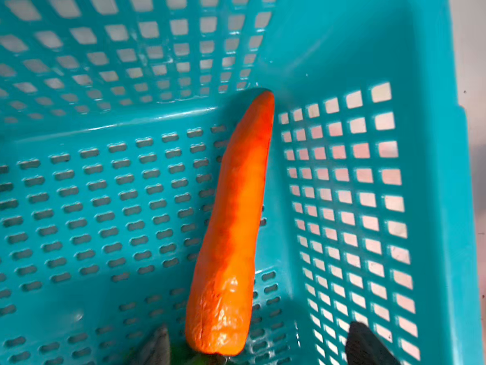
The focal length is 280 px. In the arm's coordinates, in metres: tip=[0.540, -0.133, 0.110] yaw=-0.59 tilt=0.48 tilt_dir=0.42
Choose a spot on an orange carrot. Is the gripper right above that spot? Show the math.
Orange carrot: pixel (232, 231)
Where the gripper would land: (226, 270)
Gap right in the picture ≈ 0.004 m
Gap up in the picture ≈ 0.018 m
Picture right, in the arm's axes = (cos(yaw), sin(yaw)) = (cos(-0.59), sin(-0.59)) = (0.831, -0.556)
Picture up, in the arm's axes = (-sin(yaw), cos(yaw)) = (0.556, 0.831)
Move = gap right × picture right + gap up × picture up = 0.004 × (0.831, -0.556) + 0.018 × (0.556, 0.831) = (0.013, 0.013) m
New position = tip + move = (0.540, -0.133) + (0.013, 0.013) = (0.553, -0.120) m
Distance to move = √(0.013² + 0.013²) = 0.018 m
Lined up (within 0.02 m)? 0.018 < 0.02, so yes
